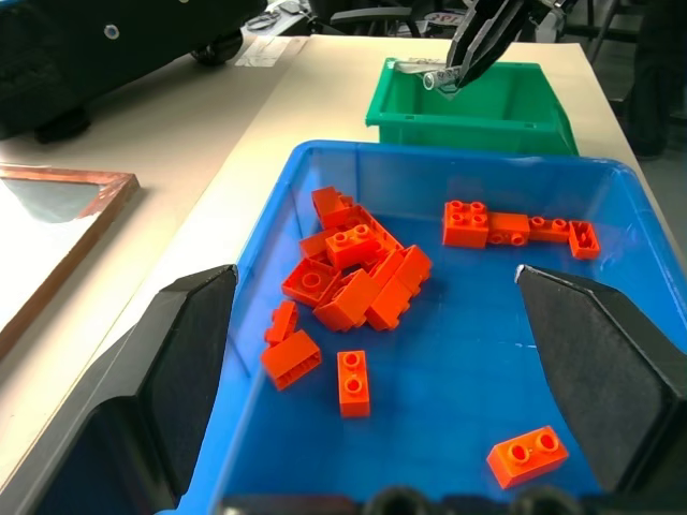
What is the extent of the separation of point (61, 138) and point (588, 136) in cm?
54.4

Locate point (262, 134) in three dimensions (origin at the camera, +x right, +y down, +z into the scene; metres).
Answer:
(-0.085, -0.129, 0.441)

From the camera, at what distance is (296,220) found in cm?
29.3

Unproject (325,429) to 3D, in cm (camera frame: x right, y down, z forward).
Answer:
(-0.9, 8.8, 21.7)

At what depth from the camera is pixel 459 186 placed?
0.307 m

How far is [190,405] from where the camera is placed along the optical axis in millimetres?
72

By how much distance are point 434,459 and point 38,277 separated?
0.280 metres

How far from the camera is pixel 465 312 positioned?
263mm

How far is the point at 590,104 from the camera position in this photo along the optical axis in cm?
46.2

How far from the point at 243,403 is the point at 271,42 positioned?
22.84 inches

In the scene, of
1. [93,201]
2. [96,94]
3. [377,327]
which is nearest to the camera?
[377,327]

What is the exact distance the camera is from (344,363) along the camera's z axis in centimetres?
22.2

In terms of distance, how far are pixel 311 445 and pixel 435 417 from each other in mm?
65

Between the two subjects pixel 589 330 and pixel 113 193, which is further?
pixel 113 193

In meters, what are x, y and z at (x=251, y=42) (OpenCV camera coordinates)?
(-0.140, -0.328, 0.637)

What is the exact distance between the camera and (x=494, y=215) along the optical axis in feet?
1.003

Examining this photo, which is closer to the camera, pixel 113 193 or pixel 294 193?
pixel 294 193

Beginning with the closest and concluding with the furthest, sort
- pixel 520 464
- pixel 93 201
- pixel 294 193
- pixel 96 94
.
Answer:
pixel 520 464, pixel 294 193, pixel 93 201, pixel 96 94

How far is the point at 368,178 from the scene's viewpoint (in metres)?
0.319

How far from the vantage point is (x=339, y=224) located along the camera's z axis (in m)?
0.303

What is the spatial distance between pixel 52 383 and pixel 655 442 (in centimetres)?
28.8

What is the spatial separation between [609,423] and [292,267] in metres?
0.234

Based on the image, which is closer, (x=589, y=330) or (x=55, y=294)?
(x=589, y=330)
